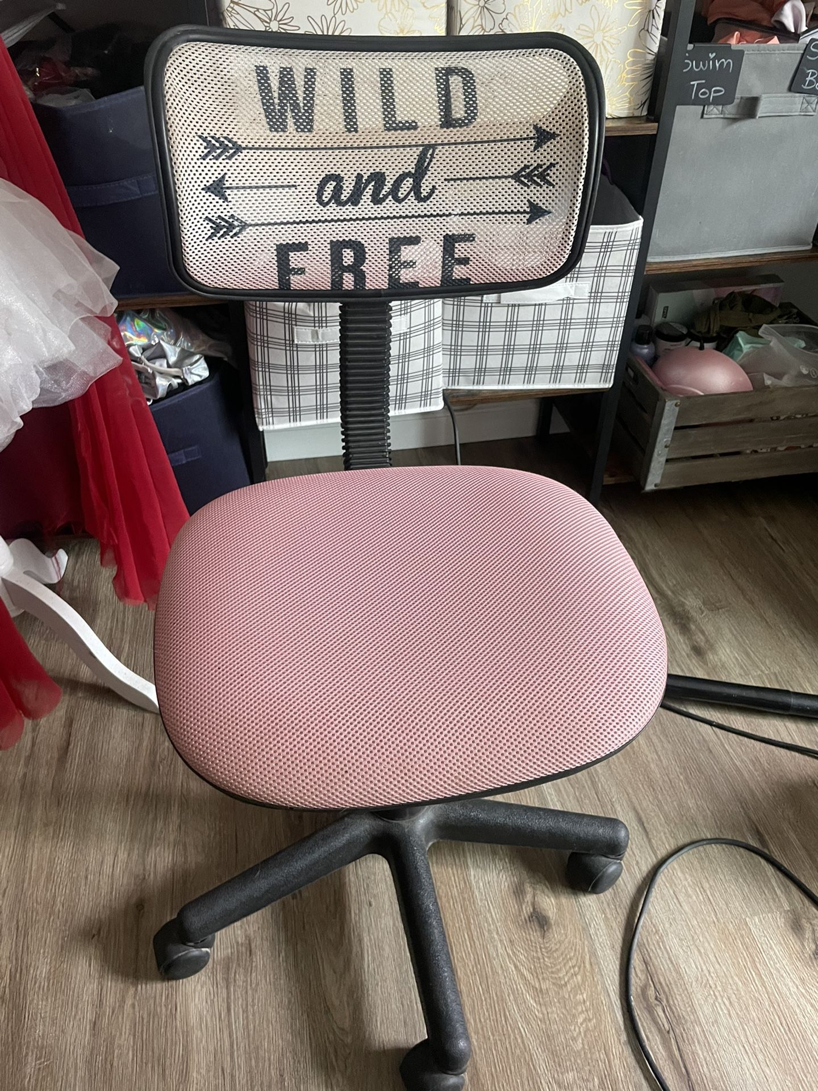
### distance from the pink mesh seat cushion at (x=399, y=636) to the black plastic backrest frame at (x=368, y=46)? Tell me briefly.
Roughly 1.8 ft in a straight line.

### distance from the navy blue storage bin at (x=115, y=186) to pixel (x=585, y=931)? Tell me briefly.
Roughly 3.4 ft in a straight line.

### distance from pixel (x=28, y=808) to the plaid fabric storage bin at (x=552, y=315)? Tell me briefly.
Roughly 3.0 ft in a straight line.

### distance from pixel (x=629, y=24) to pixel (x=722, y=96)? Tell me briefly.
Roughly 0.5 ft in a straight line.

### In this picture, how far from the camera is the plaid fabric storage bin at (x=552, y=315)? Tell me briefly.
I'd estimate 4.9 ft.

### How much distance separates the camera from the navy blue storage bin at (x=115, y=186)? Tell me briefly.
The depth is 4.4 ft.

